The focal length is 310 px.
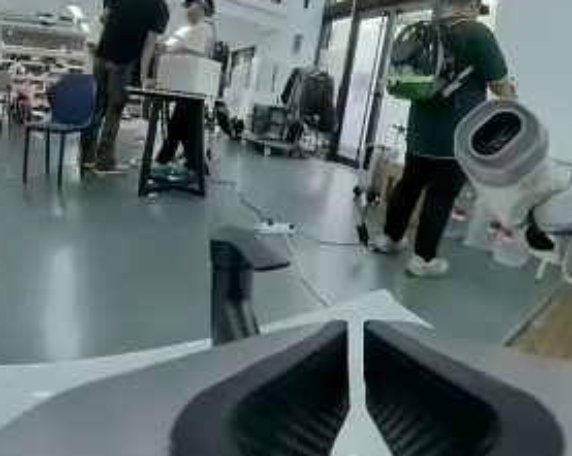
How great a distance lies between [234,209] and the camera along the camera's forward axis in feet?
7.357

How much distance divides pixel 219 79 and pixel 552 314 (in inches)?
107.70

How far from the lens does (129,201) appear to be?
6.788 ft

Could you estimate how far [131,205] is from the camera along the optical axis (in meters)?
2.021

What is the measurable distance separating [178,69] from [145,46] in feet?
1.479

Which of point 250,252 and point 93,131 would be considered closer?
point 250,252

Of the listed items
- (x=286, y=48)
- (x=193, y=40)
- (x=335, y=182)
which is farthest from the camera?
(x=286, y=48)

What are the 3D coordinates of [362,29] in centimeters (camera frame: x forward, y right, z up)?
(394.7, 105.8, 295.0)

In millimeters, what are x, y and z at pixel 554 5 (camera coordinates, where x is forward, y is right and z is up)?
(1542, 2162, 1795)

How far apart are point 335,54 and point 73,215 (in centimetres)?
439.7

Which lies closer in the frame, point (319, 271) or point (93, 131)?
point (319, 271)

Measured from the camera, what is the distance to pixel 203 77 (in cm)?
207.3

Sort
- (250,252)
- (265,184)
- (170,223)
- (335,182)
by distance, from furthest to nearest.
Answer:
1. (335,182)
2. (265,184)
3. (170,223)
4. (250,252)

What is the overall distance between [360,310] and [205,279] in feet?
3.369

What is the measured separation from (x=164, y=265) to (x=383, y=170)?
1.990 meters

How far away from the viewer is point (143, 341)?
3.331 ft

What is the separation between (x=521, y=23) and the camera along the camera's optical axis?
1830mm

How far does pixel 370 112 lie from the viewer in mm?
3910

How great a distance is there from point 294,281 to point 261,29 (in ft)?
19.333

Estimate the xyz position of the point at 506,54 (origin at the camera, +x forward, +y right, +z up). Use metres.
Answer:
(2.021, 1.917, 1.500)

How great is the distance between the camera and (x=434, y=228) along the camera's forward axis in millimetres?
1591

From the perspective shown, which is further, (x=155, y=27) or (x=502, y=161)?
(x=155, y=27)

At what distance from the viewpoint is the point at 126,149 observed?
343.4 cm
